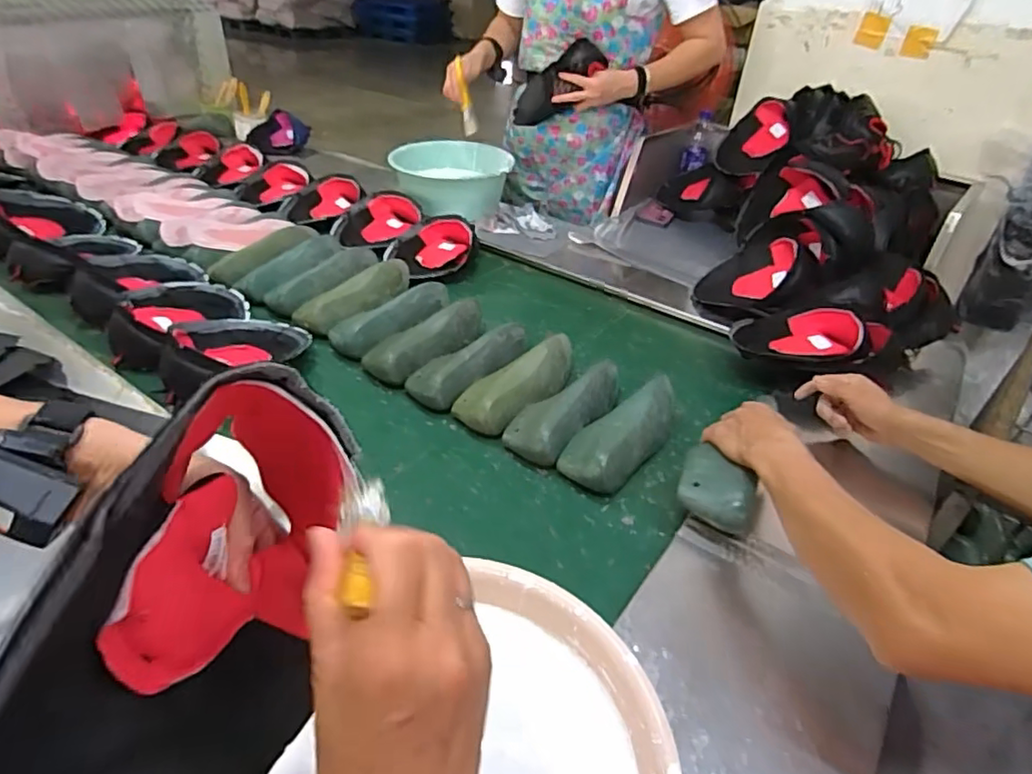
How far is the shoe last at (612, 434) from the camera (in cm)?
84.4
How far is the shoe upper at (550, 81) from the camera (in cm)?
137.5
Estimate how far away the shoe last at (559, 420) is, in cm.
88.4
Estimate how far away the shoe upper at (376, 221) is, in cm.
139.4
